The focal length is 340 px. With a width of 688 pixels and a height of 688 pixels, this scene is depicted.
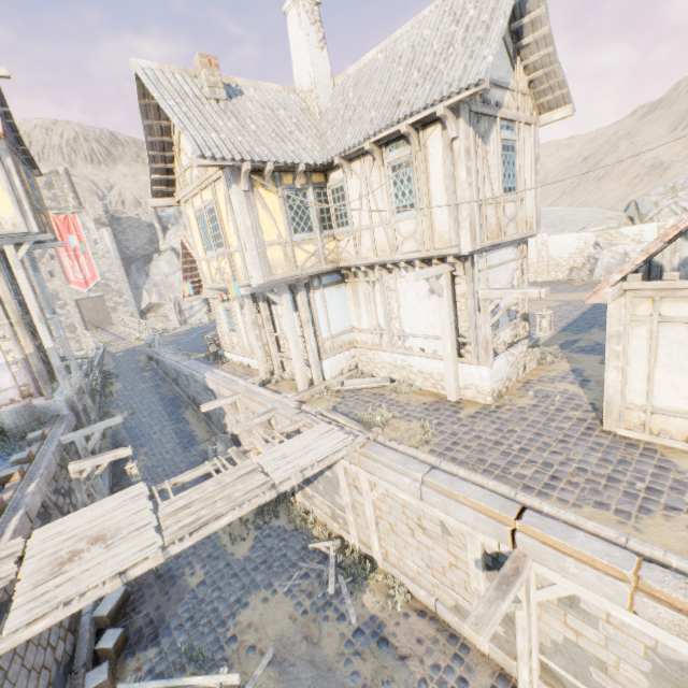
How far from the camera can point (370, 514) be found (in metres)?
8.24

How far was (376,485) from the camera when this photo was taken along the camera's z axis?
7.89m

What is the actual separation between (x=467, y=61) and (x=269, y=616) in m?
12.7

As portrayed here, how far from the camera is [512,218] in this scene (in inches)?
358

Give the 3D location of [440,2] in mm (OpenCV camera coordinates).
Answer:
(2401, -8519, 8586)

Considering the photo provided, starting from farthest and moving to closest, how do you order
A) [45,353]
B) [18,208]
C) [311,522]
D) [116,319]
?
[116,319]
[45,353]
[18,208]
[311,522]

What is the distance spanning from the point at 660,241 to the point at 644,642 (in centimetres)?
542

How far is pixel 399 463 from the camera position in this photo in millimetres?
7094

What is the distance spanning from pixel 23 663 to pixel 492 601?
26.9 feet

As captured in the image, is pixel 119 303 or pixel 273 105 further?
pixel 119 303

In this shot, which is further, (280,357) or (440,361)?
(280,357)

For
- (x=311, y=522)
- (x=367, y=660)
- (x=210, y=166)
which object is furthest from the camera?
(x=311, y=522)

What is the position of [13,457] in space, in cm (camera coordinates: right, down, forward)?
(-952, 327, 991)

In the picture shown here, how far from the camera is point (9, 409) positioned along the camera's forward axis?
12.1 meters

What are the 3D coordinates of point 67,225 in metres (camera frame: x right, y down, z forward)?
(-31.99, -13.73, 39.75)

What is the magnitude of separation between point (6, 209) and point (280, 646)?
15.8 meters

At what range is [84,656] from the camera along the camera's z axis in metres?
7.44

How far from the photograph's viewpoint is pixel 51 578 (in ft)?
18.1

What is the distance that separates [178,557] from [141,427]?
9716mm

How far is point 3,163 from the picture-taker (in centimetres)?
1177

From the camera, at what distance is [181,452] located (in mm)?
15836

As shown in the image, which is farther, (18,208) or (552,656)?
(18,208)

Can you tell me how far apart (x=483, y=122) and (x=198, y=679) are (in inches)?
462
